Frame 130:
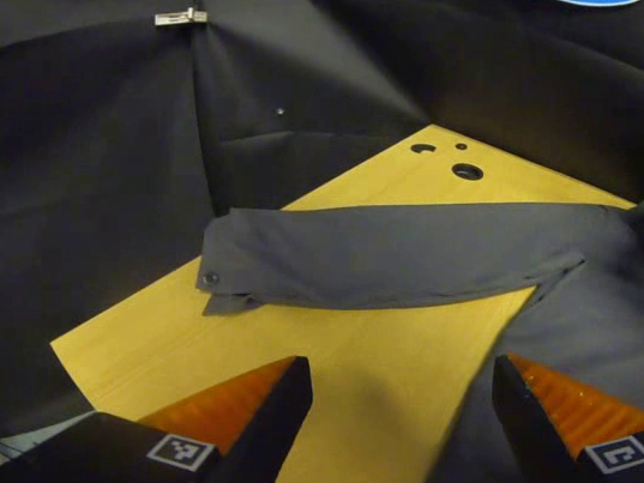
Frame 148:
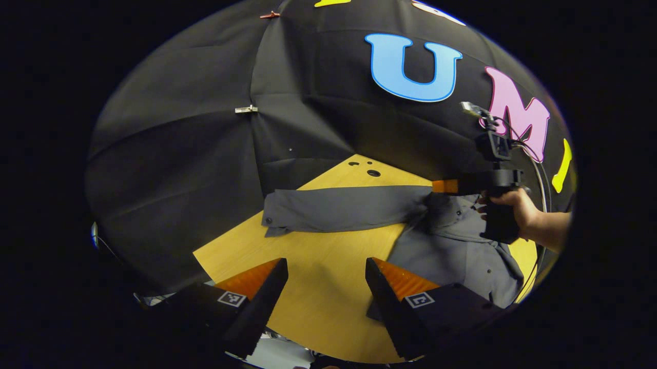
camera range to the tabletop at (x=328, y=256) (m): 0.294
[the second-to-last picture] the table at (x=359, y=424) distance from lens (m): 0.278
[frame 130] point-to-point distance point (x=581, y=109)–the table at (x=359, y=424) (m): 0.589
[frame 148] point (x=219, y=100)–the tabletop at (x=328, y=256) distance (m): 0.722
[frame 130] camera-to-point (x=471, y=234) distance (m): 0.466
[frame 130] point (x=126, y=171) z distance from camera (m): 0.663
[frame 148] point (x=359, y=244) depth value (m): 0.326
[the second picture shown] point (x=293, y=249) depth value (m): 0.301
